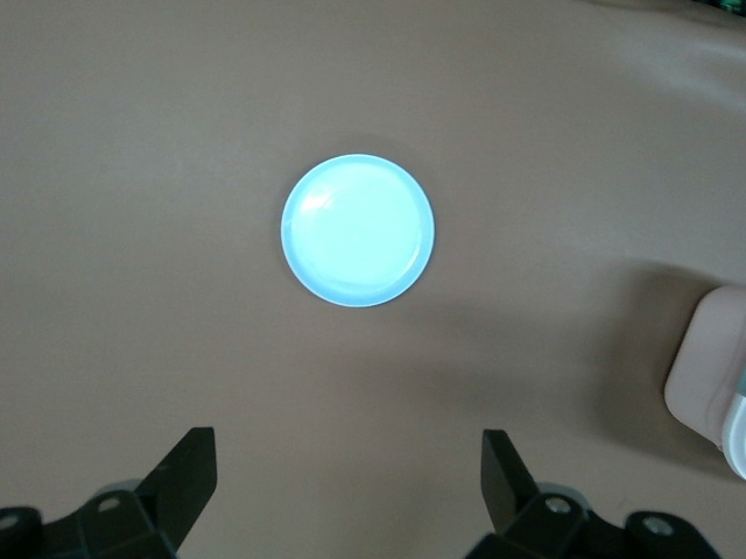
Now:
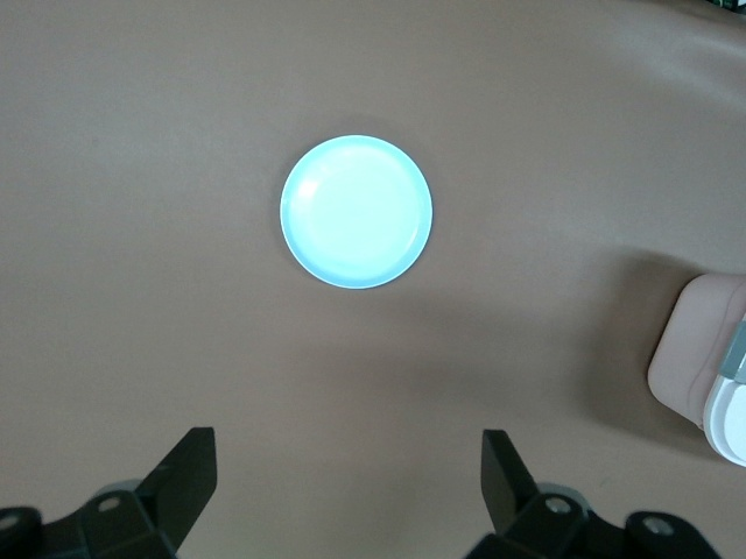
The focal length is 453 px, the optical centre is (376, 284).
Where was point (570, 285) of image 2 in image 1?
[579, 300]
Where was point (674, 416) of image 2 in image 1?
[694, 435]
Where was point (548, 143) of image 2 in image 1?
[552, 156]
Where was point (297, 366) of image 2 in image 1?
[301, 385]
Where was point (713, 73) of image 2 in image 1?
[724, 80]
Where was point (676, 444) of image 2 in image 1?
[698, 465]
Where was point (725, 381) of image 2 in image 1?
[743, 400]
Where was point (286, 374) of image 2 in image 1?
[290, 393]
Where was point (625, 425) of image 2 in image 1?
[642, 445]
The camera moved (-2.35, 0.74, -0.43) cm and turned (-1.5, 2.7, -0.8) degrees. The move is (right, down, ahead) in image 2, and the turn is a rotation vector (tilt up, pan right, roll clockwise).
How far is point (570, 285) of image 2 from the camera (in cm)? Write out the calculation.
Match in image 1: (579, 300)
Lens distortion: small
Without the rotation = (579, 300) rotated by (1.5, -2.7, 0.8) degrees = (554, 291)
Shift in x = 554 − 570 = -16 px
Pixels from centre = 554 − 376 = 178 px
Depth = (focal length × move right − pixels from centre × move ahead) / shift = (453 × (-2.35) − 178 × (-0.43)) / (-16) = (-1064.55 − (-76.54)) / (-16) = -988.01 / (-16) = 61.8 cm
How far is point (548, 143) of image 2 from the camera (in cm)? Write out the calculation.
Match in image 1: (552, 156)
Lens distortion: small
Without the rotation = (552, 156) rotated by (1.5, -2.7, 0.8) degrees = (531, 148)
Shift in x = 531 − 548 = -17 px
Pixels from centre = 531 − 376 = 155 px
Depth = (focal length × move right − pixels from centre × move ahead) / shift = (453 × (-2.35) − 155 × (-0.43)) / (-17) = (-1064.55 − (-66.65)) / (-17) = -997.9 / (-17) = 58.7 cm
